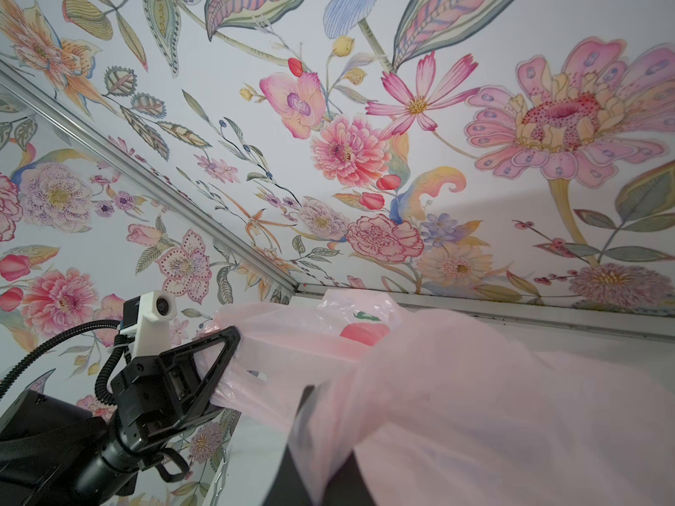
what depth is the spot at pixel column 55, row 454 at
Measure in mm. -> Approximately 235 mm.
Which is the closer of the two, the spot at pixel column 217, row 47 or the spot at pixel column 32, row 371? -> The spot at pixel column 217, row 47.
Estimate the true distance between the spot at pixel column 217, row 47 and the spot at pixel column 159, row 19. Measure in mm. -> Approximately 72 mm.
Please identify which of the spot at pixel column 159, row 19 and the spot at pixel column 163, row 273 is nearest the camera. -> The spot at pixel column 159, row 19.
